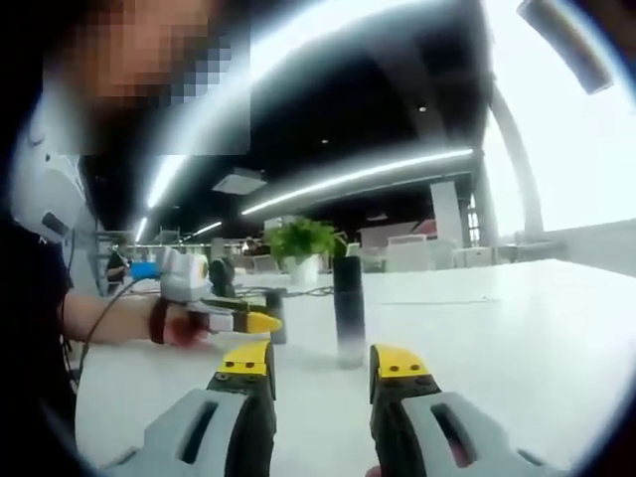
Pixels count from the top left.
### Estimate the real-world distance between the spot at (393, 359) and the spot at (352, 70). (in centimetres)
257 cm.

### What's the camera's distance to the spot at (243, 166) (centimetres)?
364 cm.

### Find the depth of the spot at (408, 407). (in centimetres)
5 cm.

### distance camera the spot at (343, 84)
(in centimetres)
197 cm.

